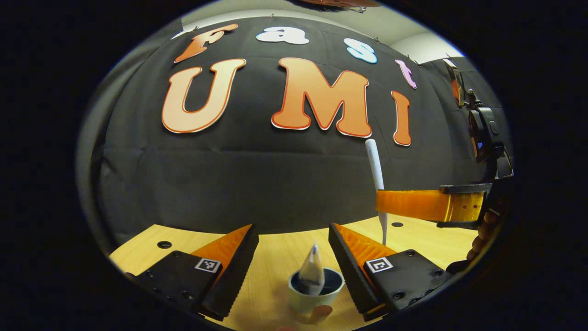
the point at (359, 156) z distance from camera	509 mm
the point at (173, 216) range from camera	395 mm
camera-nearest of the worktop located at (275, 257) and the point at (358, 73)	the worktop located at (275, 257)
